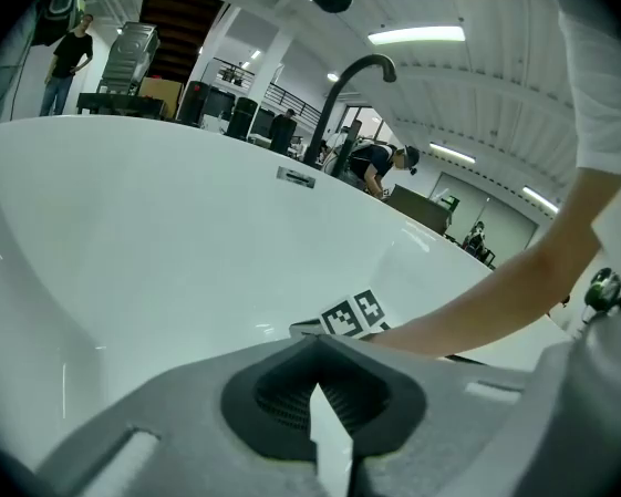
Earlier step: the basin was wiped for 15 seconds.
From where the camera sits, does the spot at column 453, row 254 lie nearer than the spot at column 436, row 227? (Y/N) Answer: Y
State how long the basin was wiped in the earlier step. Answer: The basin was wiped for 15 seconds.
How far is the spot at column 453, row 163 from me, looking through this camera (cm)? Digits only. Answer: 376.5
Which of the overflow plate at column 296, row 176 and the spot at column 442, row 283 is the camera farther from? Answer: spot at column 442, row 283
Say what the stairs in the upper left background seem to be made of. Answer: Brown wood, by the look of it
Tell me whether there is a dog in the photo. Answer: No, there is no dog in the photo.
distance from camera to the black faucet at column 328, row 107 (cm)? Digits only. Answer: 40.0
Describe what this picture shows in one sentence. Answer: A gripper is held over a white basin with a black faucet while a person's arm reaches in, and other people are in the large room behind.
